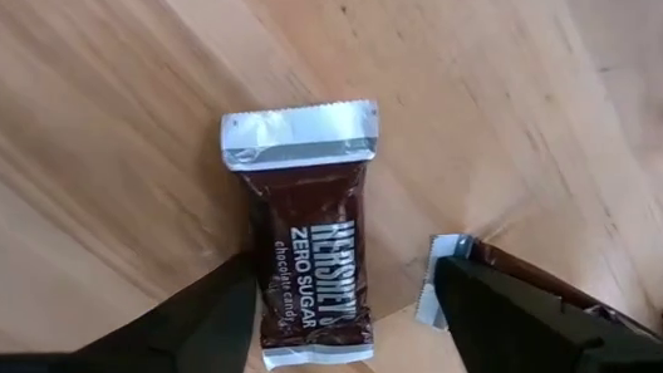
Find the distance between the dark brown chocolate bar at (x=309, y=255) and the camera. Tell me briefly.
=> From the lens, the dark brown chocolate bar at (x=309, y=255) is about 9.2 cm away.
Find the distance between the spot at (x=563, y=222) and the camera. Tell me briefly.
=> From the lens, the spot at (x=563, y=222) is about 9.6 cm away.
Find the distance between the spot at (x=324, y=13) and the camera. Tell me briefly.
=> From the lens, the spot at (x=324, y=13) is about 7.3 cm away.
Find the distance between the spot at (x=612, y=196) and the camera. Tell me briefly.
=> From the lens, the spot at (x=612, y=196) is about 9.2 cm away.
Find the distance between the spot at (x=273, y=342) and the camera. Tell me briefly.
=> From the lens, the spot at (x=273, y=342) is about 10.5 cm away.
